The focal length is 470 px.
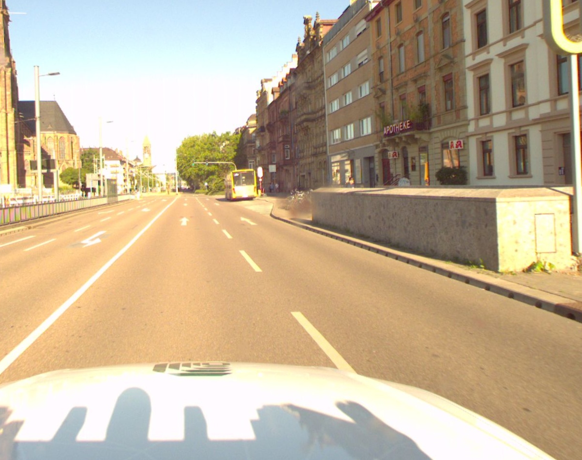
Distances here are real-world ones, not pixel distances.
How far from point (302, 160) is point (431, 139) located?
112ft

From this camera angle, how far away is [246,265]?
961cm

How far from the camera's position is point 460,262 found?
957 centimetres

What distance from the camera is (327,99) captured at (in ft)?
177

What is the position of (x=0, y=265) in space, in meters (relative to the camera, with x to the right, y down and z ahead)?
(-6.65, 0.86, 9.81)

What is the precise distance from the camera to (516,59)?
25170 mm

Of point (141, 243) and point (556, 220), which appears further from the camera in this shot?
point (141, 243)

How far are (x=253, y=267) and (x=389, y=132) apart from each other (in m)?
29.1

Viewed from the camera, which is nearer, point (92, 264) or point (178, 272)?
point (178, 272)

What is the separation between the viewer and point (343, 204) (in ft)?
51.5

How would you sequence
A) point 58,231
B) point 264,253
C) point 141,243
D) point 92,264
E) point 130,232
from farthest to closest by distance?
point 58,231 > point 130,232 > point 141,243 > point 264,253 > point 92,264

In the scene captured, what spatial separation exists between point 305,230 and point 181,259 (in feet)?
25.3

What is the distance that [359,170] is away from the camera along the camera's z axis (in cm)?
4596

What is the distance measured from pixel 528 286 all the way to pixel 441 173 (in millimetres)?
23078

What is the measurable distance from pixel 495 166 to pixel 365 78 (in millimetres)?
18991

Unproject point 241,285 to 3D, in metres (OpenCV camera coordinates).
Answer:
(-0.85, 0.87, 7.62)

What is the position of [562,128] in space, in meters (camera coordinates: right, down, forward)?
(11.05, -4.37, 22.80)

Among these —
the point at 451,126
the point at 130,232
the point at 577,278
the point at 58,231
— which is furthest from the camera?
the point at 451,126

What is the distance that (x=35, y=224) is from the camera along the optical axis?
73.5ft

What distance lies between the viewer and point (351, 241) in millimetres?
13442

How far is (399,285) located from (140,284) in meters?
4.07

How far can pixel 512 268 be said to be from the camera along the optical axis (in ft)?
28.3

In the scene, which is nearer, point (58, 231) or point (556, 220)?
point (556, 220)
